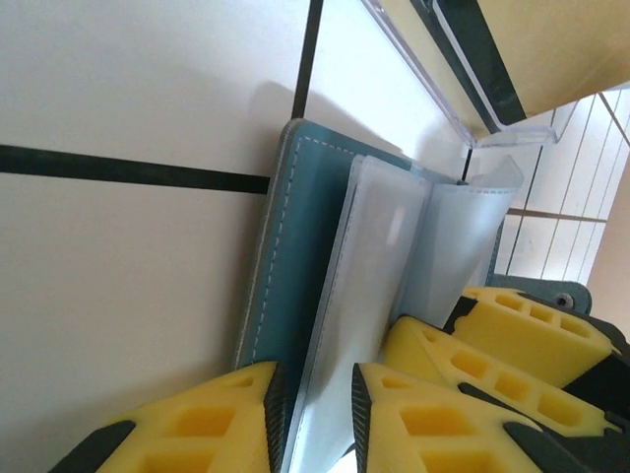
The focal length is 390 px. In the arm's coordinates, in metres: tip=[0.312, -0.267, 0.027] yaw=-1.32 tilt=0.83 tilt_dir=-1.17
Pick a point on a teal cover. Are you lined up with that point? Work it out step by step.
Teal cover: at (276, 255)
Spot straight below the gripper: (308, 374)
Error right in the image ≈ -0.006 m
Error up in the image ≈ 0.032 m
Image right, in the arm's axes = (cos(yaw), sin(yaw)) = (cos(-1.32), sin(-1.32)) = (0.248, -0.969)
Image up, in the arm's axes = (-sin(yaw), cos(yaw)) = (0.969, 0.248)
Move = error right × image right + error up × image up = -0.006 × (0.248, -0.969) + 0.032 × (0.969, 0.248) = (0.030, 0.014) m
Goal = tip + move = (0.312, -0.267) + (0.030, 0.014) = (0.342, -0.253) m
Distance to move = √(0.030² + 0.014²) = 0.033 m
Lined up (within 0.02 m)? 0.033 ≥ 0.02, so no
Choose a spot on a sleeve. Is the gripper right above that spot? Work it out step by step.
Sleeve: at (364, 276)
Spot straight below the gripper: (308, 374)
Error right in the image ≈ 0.020 m
Error up in the image ≈ 0.020 m
Image right, in the arm's axes = (cos(yaw), sin(yaw)) = (cos(-1.32), sin(-1.32)) = (0.248, -0.969)
Image up, in the arm's axes = (-sin(yaw), cos(yaw)) = (0.969, 0.248)
Move = error right × image right + error up × image up = 0.020 × (0.248, -0.969) + 0.020 × (0.969, 0.248) = (0.024, -0.014) m
Goal = tip + move = (0.312, -0.267) + (0.024, -0.014) = (0.336, -0.281) m
Distance to move = √(0.024² + (-0.014)²) = 0.028 m
Lined up (within 0.02 m)? 0.028 ≥ 0.02, so no
